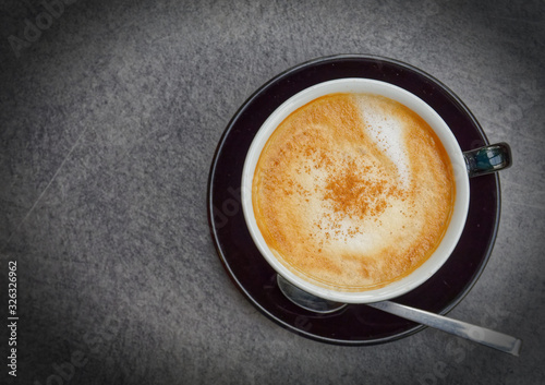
1. From where this photo was taken, how far away is the point at <49, 230> (m)?
0.400 metres
2. distance camera the cup handle at <488, 159>
I need it in m.
0.316 metres
3. Report the depth value at the dark purple saucer. I need it in m.
0.359 metres
4. What is the depth value of the metal spoon (m)?
0.337 metres
